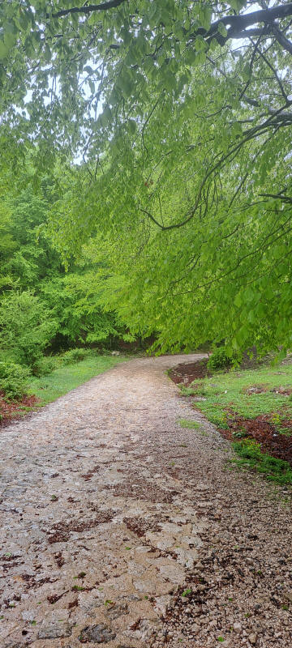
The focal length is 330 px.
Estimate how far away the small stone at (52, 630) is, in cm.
222.7
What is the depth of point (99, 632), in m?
2.209
